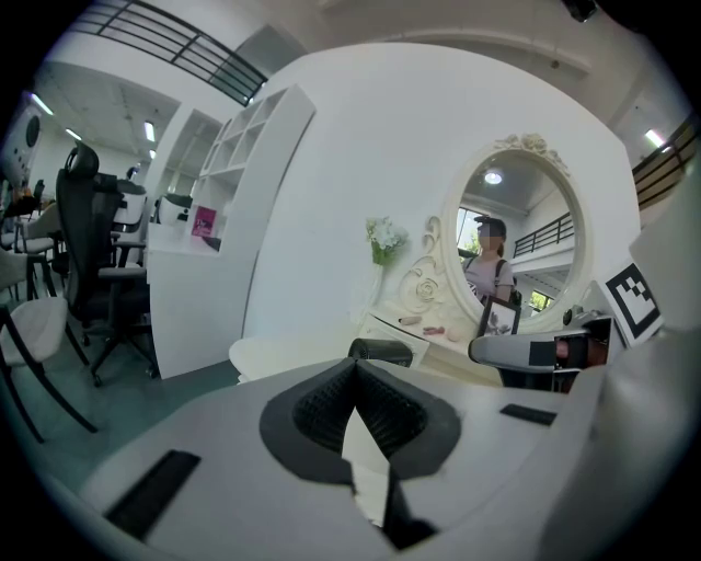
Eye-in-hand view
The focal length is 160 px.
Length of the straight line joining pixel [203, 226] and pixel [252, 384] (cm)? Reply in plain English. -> It's about 162.2 cm.
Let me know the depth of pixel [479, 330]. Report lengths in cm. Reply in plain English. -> Somewhere near 37.2 cm.
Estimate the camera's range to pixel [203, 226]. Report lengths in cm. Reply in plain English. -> 106.5 cm or so.
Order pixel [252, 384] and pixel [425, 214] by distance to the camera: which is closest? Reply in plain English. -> Pixel [252, 384] is nearer the lens.
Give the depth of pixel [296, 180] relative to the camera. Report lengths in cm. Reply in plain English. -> It's 85.7 cm away.
